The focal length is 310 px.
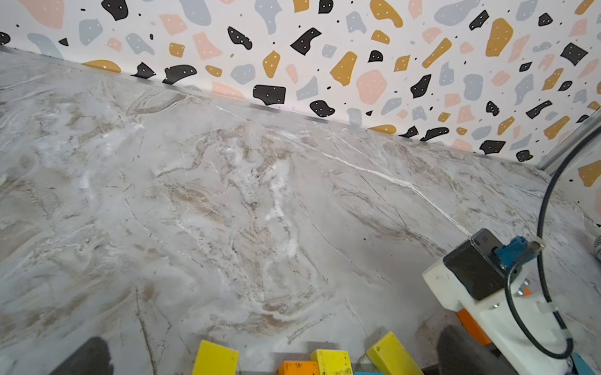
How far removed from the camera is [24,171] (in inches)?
10.53

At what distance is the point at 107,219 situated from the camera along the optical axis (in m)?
0.272

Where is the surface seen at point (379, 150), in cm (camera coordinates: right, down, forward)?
(12.6, -5.8, 53.9)

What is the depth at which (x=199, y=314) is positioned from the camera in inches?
10.05

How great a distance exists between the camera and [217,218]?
1.059 feet

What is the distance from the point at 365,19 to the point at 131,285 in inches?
17.66

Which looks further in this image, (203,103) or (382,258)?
(203,103)

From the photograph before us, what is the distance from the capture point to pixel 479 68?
576mm

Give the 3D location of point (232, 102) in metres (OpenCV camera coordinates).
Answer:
(-0.108, -0.124, 0.476)

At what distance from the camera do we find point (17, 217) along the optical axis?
240 mm

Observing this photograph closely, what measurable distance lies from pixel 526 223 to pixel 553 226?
0.069 metres

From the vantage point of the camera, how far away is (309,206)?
388mm

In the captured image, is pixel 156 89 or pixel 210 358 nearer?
pixel 210 358

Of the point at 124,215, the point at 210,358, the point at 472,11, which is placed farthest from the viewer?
the point at 472,11

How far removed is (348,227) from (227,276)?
0.165 m

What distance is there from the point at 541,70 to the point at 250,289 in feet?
2.080

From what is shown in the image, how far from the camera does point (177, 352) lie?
232 mm

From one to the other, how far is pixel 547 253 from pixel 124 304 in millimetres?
580

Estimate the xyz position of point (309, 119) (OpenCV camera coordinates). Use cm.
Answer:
(1.3, -10.7, 53.0)

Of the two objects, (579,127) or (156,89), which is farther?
(579,127)

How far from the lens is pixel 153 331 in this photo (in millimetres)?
233

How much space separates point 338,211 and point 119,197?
251 mm

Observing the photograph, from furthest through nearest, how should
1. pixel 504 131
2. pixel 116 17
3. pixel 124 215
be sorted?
pixel 504 131 → pixel 116 17 → pixel 124 215
